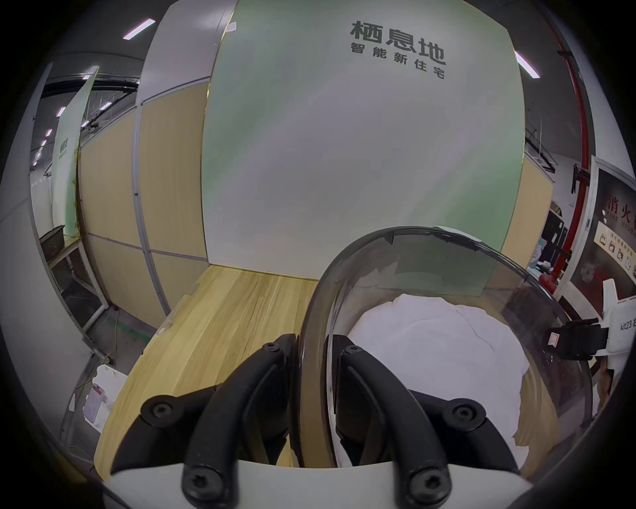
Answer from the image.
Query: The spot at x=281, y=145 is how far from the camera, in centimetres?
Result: 45.6
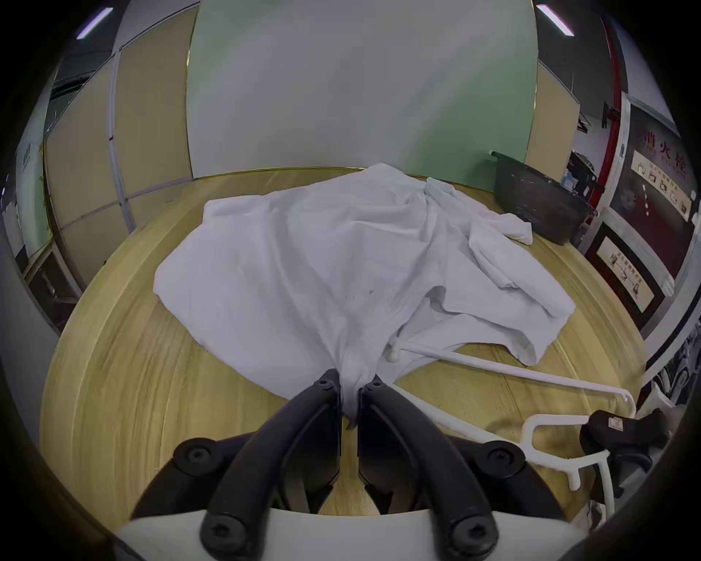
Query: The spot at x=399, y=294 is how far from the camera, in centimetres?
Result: 16.7
